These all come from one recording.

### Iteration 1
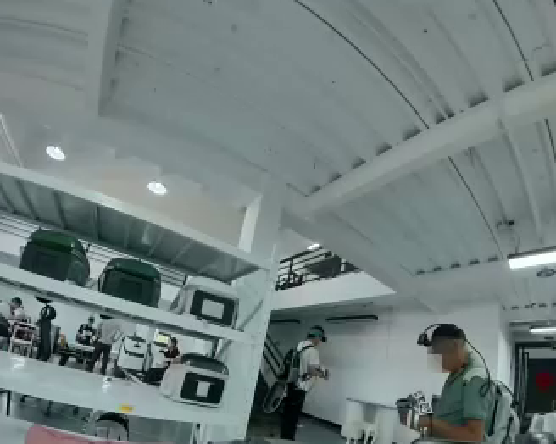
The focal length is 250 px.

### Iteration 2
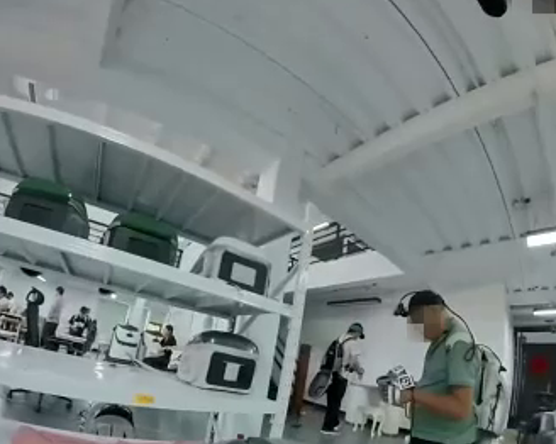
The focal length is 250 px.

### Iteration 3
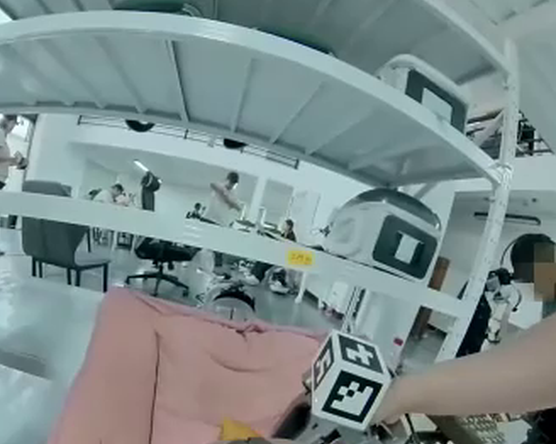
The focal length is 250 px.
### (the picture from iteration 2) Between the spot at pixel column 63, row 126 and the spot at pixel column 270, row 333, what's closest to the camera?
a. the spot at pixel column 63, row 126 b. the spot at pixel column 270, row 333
a.

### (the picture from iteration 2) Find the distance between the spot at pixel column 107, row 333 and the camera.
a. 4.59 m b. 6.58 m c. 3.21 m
a.

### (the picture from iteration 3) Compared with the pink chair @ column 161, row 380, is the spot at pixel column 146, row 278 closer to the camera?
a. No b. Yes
a.

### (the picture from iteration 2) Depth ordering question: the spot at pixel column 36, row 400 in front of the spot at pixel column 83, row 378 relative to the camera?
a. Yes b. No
b.

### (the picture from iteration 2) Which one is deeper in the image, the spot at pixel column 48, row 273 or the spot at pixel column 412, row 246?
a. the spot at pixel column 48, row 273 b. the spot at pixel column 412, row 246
b.

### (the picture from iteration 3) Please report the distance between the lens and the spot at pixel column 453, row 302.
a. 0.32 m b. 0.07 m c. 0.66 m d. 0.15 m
c.

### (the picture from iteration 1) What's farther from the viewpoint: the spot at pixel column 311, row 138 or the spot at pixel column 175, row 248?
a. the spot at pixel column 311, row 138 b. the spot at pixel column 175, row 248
a.

